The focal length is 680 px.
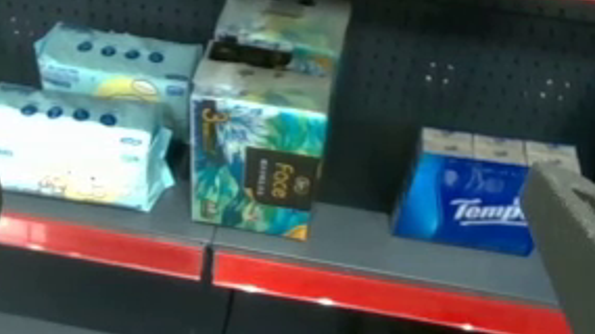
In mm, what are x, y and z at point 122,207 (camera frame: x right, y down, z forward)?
(-197, 46, 750)

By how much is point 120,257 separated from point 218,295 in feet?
1.17

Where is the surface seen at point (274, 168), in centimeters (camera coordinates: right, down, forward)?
(-2.4, 0.2, 68.5)

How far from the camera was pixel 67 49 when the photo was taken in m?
0.80

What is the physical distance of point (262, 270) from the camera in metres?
0.74

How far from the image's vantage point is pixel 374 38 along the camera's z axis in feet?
2.80

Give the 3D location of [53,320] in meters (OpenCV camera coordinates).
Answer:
(-0.373, 0.235, 1.001)

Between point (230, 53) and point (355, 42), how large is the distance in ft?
0.76

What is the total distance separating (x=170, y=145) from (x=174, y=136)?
1.1 centimetres

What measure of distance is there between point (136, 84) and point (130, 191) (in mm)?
129

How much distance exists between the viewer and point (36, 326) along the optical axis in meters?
0.99

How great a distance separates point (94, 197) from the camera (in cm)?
73.7

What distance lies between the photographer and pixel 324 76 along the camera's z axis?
670mm

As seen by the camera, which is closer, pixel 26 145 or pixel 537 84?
pixel 26 145

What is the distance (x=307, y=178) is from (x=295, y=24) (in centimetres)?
16.5

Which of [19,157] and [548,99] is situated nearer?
[19,157]

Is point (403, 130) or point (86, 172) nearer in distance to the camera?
point (86, 172)

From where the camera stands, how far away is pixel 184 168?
792 millimetres

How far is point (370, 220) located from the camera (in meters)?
0.79

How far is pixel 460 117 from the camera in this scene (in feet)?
3.00

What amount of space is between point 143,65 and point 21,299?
467mm
